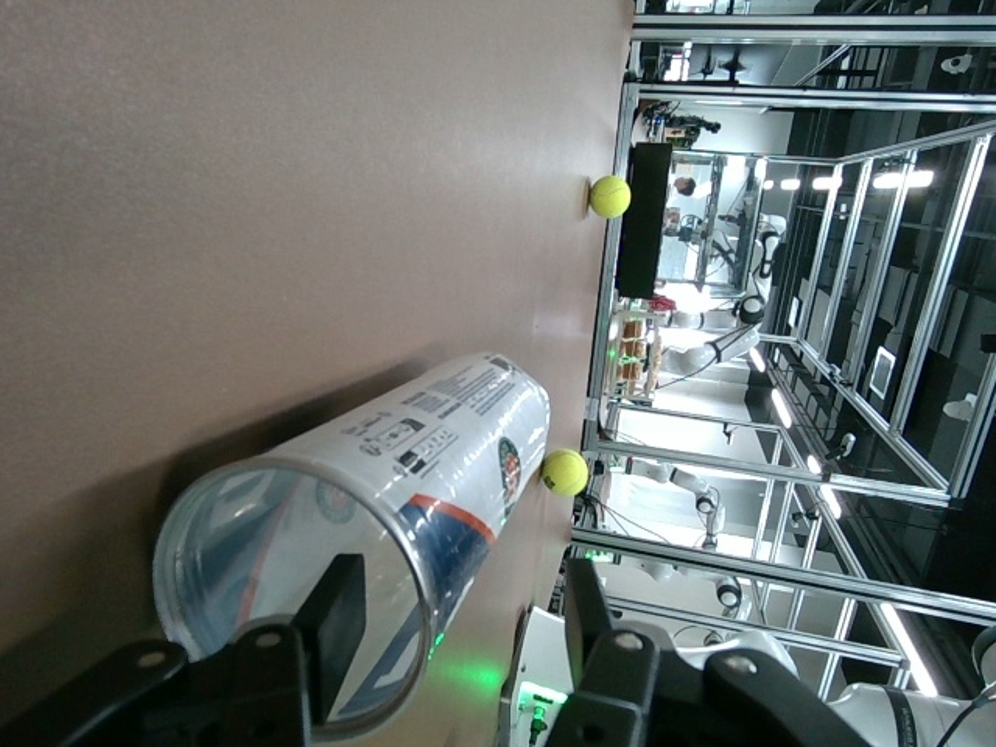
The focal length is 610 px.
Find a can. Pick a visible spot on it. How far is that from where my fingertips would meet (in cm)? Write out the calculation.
Where the fingertips would meet: pixel (465, 608), depth ≈ 16.4 cm
Can: pixel (410, 481), depth ≈ 16.4 cm
Ahead = object depth - fingertip depth = 16.4 - 16.4 = 0.0 cm
Right of the fingertips ≈ -1.5 cm
Down from the fingertips ≈ -3.5 cm
Straight-line distance = √(ahead² + right² + down²) = √(0.0² + (-1.5)² + (-3.5)²) = 3.8 cm
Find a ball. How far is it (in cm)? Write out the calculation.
Position in the image: (610, 195)
Edge pixels: (595, 211), (625, 181)
Span in the image = √((625 - 595)² + (211 - 181)²) = 42 px
Actual span ≈ 6.4 cm
Distance from the camera = focal length · actual span / span in the image = 610 · 6.4 / 42 = 93.0 cm
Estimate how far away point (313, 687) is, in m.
0.12
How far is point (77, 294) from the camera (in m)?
0.12
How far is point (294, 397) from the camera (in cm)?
20.7
